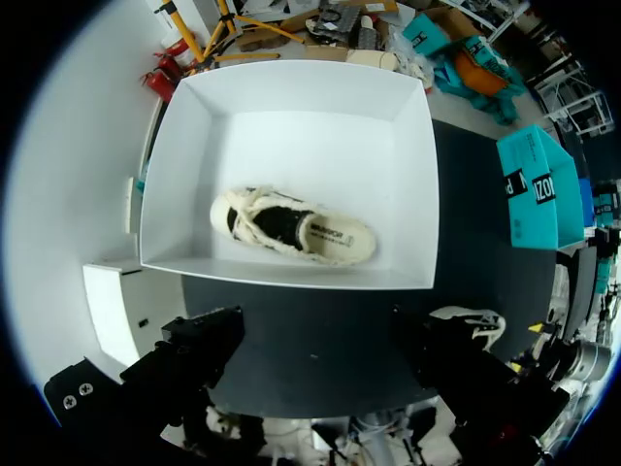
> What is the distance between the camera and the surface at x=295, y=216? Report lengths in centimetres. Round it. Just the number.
28
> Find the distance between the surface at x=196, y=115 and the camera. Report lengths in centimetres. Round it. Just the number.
28
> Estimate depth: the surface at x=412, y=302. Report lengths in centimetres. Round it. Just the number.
35
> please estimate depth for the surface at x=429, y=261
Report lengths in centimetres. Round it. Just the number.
22
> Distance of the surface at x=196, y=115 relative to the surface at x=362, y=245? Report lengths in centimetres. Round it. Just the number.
38
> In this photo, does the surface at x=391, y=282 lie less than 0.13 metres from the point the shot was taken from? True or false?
false
